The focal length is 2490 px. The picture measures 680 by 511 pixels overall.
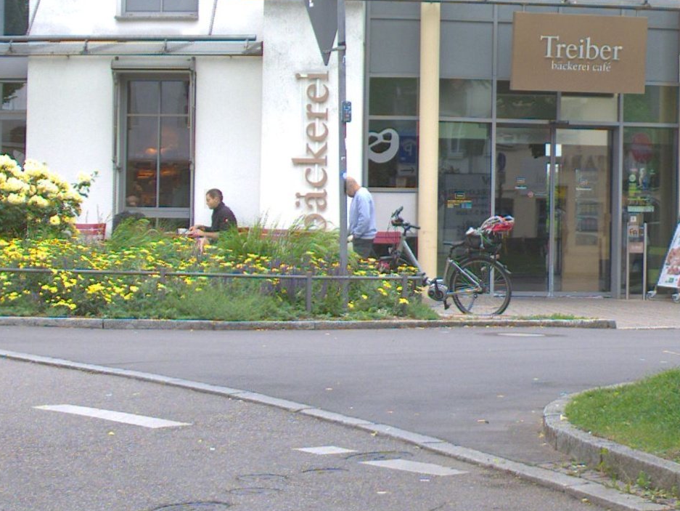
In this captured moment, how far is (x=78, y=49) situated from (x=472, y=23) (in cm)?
513

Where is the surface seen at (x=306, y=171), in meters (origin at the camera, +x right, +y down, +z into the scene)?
(-0.43, -1.08, 32.06)

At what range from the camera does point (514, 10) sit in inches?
1281

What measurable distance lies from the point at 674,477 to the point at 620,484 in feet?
1.97

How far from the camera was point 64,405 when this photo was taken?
1560 cm

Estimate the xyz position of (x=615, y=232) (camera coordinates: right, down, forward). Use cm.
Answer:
(387, -31, 3484)

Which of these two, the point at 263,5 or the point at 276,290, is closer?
the point at 276,290

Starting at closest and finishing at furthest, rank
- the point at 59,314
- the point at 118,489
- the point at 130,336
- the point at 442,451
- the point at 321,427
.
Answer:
the point at 118,489, the point at 442,451, the point at 321,427, the point at 130,336, the point at 59,314

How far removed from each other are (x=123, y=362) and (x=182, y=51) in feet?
43.1

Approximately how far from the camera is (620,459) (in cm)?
1112

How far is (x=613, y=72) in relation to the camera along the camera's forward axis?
3222cm

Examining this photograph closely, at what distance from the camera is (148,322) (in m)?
22.6

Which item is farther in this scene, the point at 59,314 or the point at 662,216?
the point at 662,216

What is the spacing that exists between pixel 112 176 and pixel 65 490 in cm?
1545

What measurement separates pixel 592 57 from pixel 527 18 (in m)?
1.07

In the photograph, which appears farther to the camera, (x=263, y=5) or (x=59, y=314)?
(x=263, y=5)

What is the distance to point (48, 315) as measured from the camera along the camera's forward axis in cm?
2273

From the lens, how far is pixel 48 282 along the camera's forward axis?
75.9 ft

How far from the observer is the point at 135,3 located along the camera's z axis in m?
32.8

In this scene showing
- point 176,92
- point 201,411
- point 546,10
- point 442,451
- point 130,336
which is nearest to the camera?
point 442,451

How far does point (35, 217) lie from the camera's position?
25.7 metres

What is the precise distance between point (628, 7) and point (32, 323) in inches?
442

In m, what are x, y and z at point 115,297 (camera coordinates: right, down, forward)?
(-2.06, 0.39, 23.05)
